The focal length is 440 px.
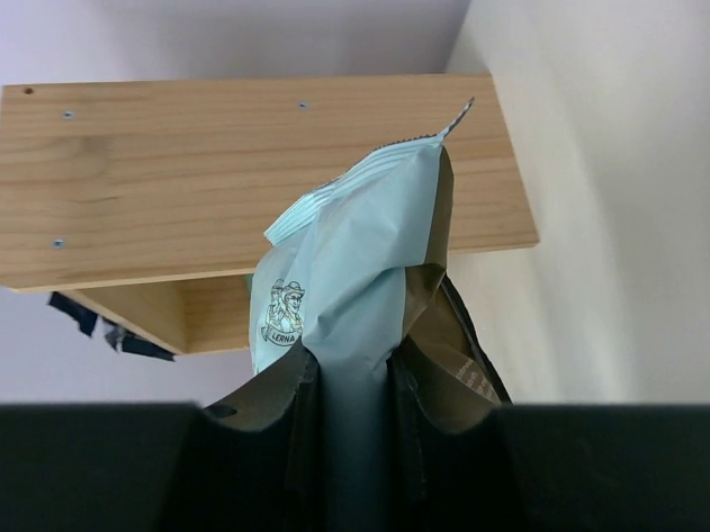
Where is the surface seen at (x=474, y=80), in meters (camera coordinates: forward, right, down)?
(0.470, 0.128, -0.199)

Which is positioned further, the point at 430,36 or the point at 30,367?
the point at 30,367

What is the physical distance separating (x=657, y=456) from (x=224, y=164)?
41.2 centimetres

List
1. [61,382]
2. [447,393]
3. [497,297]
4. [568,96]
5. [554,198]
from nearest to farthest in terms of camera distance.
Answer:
1. [447,393]
2. [568,96]
3. [554,198]
4. [497,297]
5. [61,382]

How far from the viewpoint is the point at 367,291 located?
10.6 cm

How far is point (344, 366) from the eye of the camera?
10.3cm

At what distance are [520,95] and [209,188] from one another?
30.5cm

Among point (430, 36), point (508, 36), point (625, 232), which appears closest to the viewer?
point (625, 232)

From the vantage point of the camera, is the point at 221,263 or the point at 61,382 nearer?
the point at 221,263

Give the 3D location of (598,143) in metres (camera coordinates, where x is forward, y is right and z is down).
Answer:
(0.322, 0.180, -0.091)

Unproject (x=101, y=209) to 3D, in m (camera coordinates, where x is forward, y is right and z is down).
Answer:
(0.376, -0.216, -0.048)

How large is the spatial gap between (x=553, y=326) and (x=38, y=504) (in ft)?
1.391

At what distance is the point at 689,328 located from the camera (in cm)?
25.8

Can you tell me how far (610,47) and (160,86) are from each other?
15.16 inches

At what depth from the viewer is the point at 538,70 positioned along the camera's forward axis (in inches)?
15.33

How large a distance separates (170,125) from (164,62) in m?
0.189

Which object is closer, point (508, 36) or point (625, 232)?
point (625, 232)

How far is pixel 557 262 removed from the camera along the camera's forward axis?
1.265ft

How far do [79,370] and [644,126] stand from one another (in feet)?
3.124

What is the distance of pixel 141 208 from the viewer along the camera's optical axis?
0.380 meters

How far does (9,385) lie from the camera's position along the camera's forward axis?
819 millimetres

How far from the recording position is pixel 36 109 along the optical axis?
0.402 meters

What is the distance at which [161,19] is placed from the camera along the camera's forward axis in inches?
19.24
